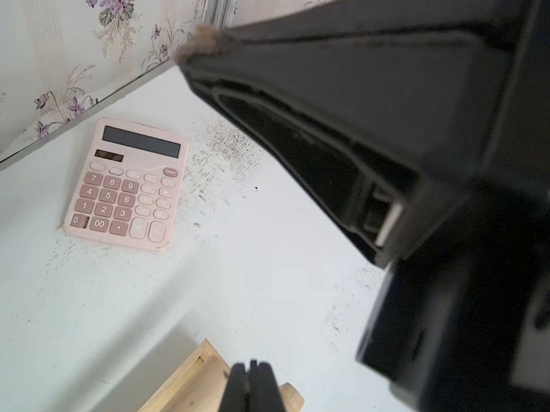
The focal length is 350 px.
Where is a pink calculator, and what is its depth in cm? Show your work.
Pixel: (124, 200)
Edge pixels: (114, 243), (138, 123)
Span in the image = sqrt((138 - 114)^2 + (243 - 123)^2) = 122 px
Physical span: about 14.6 cm
Distance from the camera = focal length * physical span / span in the image = 350 * 14.6 / 122 = 41.9 cm
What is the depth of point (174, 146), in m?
0.454
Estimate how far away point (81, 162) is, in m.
0.444
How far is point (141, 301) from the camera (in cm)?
37.7
